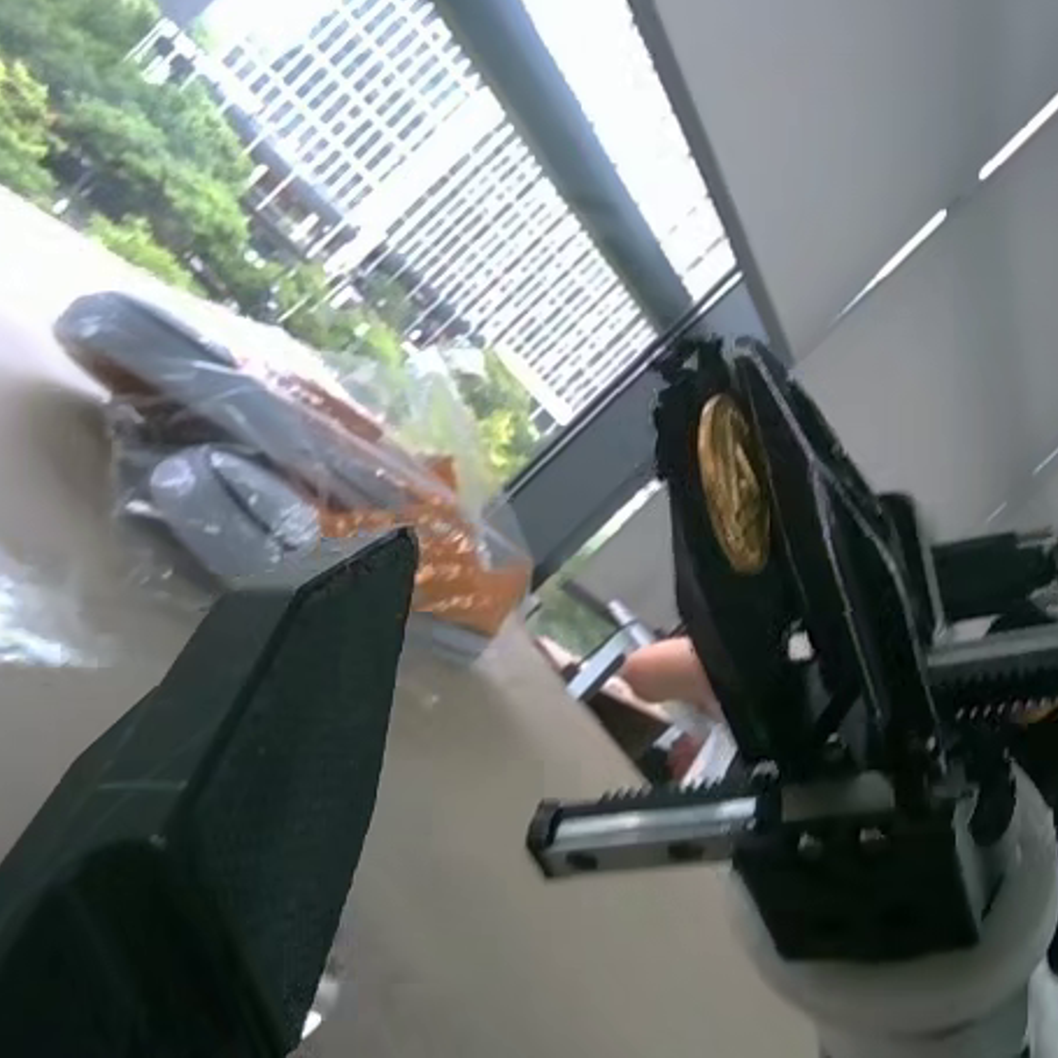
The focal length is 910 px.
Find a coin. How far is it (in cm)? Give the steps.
Location: (726, 480)
Edge pixels: (713, 397), (752, 572)
Size in the image = √((752 − 713)² + (572 − 397)²) = 179 px
Real size ≈ 2.7 cm
Distance from the camera = focal length × real size ÷ size in the image = 910 × 2.7 ÷ 179 = 13.7 cm
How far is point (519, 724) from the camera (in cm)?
58.5
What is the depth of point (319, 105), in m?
1.387
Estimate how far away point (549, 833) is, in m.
0.152
